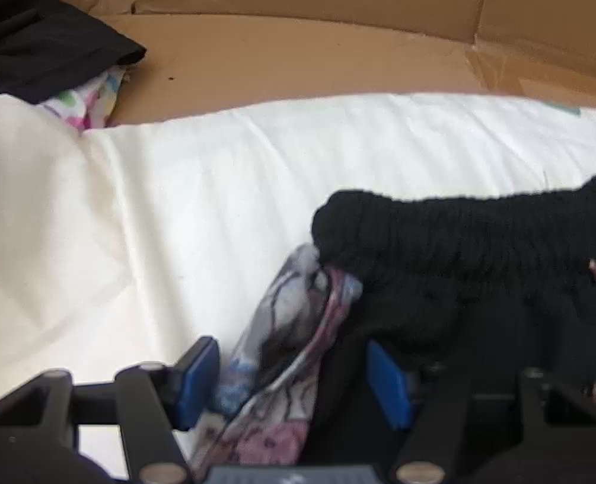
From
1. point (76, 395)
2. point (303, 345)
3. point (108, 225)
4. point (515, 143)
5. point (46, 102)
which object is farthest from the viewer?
point (515, 143)

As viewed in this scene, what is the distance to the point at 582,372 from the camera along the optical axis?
143 millimetres

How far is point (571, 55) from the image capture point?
31.8 centimetres

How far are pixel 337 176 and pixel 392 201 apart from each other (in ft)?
0.167

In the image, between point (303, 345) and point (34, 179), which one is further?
point (34, 179)

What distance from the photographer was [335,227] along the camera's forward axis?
16.5 cm

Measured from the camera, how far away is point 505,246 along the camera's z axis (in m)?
0.167

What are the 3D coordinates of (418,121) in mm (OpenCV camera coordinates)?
(69, -69, 241)

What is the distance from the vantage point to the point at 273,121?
0.234m

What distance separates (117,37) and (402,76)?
8.25 inches

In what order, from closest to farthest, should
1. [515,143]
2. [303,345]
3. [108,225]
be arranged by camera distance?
[303,345] < [108,225] < [515,143]

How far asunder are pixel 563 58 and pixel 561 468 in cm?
39.1

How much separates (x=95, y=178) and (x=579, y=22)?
0.390m

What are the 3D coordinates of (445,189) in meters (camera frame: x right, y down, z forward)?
(0.076, -0.027, 0.216)

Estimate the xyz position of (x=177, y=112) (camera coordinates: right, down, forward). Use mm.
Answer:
(-78, -85, 272)

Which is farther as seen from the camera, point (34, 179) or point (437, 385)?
point (34, 179)

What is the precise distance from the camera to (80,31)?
0.258 metres

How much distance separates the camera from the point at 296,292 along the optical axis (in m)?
0.145

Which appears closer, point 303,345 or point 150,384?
point 150,384

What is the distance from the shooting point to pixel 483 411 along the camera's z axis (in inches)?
3.28

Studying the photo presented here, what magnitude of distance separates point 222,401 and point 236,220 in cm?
9.3

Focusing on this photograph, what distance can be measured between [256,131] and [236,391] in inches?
5.73

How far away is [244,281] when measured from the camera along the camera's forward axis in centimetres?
18.3
